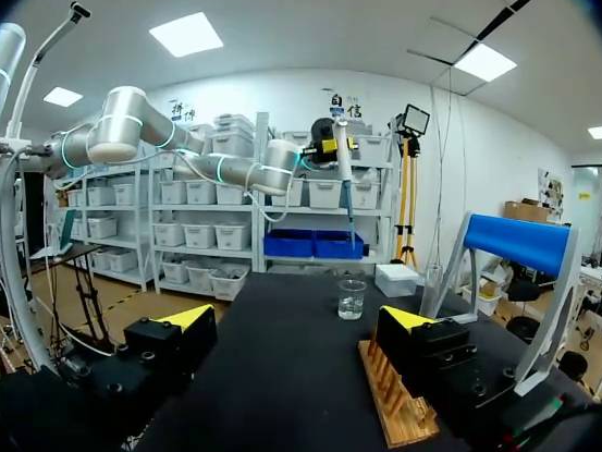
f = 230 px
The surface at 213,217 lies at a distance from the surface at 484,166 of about 11.7 feet.
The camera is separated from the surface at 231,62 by 6.9 feet.
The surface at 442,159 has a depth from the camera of 7.7 feet.
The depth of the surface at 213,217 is 7.7 feet.
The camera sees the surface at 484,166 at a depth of 7.7 feet.
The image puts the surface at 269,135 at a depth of 7.2 feet.
